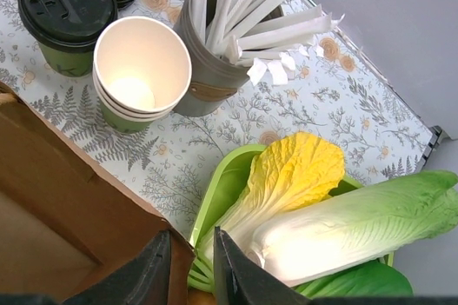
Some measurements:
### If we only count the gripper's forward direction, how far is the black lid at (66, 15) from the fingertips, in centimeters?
Looks like 24.7 centimeters.

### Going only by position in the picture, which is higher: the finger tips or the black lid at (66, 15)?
In the picture, the black lid at (66, 15) appears higher than the finger tips.

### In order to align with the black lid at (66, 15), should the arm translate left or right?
For the black lid at (66, 15), it's left.

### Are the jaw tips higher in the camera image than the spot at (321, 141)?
No.

